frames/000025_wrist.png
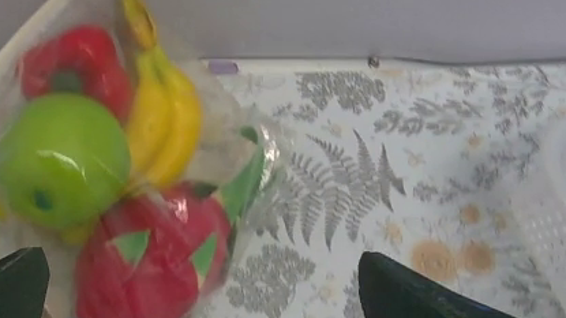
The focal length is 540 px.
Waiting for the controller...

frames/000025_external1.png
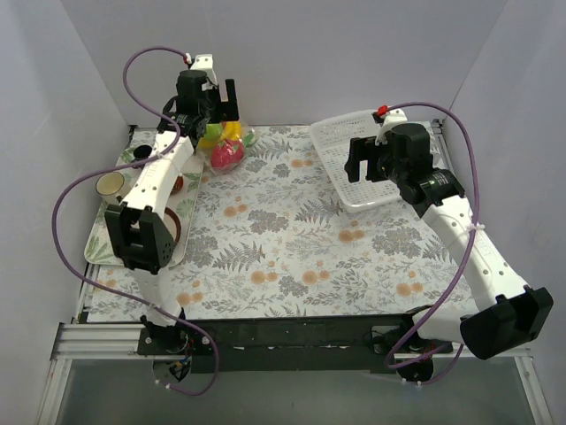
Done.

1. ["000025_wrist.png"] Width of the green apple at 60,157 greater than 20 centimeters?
No.
